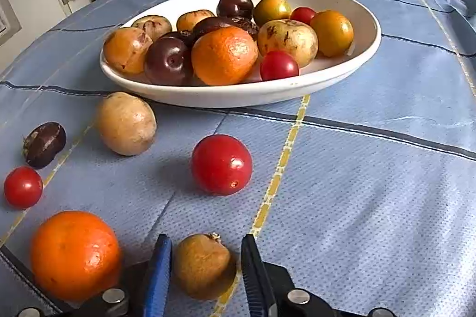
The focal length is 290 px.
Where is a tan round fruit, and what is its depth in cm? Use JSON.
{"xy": [127, 123], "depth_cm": 16.3}
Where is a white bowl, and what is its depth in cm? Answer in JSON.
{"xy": [344, 69], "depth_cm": 15.1}
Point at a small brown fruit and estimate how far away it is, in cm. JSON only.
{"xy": [203, 265], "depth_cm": 11.0}
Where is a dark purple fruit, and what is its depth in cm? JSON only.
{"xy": [45, 143], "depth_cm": 19.6}
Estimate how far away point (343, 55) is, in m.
0.199
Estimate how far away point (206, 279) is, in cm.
10.9
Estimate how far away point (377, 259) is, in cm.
11.3
